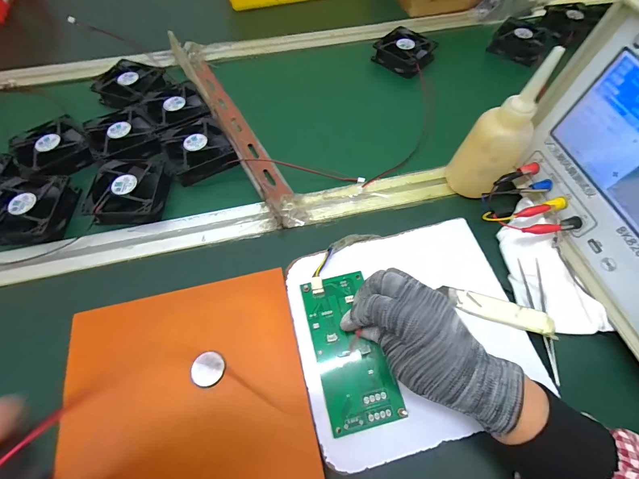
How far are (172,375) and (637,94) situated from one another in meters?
0.465

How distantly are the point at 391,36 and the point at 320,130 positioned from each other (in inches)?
7.79

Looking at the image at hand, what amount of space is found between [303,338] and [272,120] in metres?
0.334

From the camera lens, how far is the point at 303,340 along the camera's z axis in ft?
0.939

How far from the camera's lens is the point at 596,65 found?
0.268m

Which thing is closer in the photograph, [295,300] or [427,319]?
[427,319]

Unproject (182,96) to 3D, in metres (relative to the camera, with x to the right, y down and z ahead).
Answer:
(-0.198, -0.207, 0.441)

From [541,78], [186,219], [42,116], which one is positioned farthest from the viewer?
[42,116]

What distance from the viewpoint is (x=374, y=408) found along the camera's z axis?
0.857ft

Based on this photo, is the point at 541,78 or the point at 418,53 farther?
the point at 418,53

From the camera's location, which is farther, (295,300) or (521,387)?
(295,300)

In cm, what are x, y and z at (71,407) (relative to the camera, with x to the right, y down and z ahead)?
(-20.5, 13.8, 25.3)

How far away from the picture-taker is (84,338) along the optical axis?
27.7cm

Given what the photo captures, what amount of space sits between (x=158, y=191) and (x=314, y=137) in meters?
0.254

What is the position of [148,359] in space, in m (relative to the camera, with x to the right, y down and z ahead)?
(-0.158, 0.111, 0.283)

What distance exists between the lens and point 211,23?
855 mm

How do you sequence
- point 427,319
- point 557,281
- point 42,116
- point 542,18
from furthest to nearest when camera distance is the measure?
point 542,18, point 42,116, point 557,281, point 427,319

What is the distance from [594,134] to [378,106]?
311 mm

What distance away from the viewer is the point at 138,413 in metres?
0.262

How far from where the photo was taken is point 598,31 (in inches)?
10.10

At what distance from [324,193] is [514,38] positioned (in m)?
0.443

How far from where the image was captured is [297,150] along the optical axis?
489mm

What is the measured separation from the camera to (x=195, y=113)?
16.78 inches
